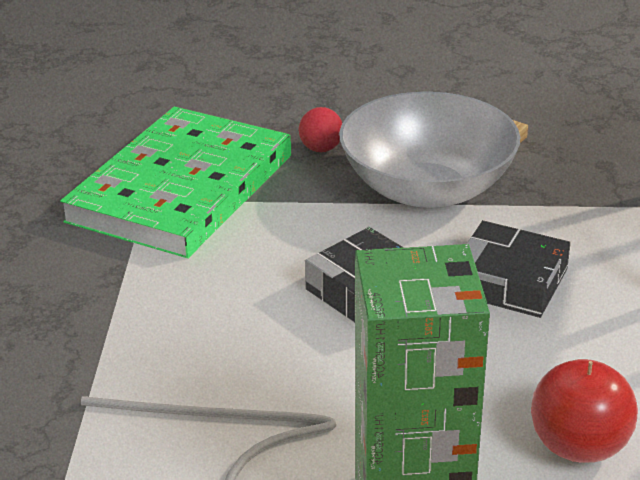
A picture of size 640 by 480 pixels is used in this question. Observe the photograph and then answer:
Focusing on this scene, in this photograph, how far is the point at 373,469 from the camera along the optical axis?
785 mm

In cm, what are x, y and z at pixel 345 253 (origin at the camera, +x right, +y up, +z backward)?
(2.1, -1.1, -104.8)

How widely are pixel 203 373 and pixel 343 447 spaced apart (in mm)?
133

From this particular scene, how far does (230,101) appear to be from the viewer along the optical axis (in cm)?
132.8

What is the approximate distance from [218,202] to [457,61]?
391 mm

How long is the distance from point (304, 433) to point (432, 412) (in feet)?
0.567

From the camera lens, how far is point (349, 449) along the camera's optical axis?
2.972ft

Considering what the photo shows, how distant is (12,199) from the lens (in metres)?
1.180

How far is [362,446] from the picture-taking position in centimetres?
80.4

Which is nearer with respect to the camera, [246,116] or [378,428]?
[378,428]

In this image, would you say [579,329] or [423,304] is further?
[579,329]

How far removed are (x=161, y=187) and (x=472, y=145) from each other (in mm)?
294

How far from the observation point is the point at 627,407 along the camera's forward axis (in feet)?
2.822

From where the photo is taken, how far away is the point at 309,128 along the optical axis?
121.6 centimetres

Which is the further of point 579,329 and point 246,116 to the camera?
point 246,116

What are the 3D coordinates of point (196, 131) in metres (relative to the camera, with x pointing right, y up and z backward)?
(-0.118, 0.104, -1.232)

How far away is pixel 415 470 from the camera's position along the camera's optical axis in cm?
78.9

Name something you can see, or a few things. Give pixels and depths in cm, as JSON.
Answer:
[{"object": "box", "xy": [518, 266], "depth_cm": 103.3}]
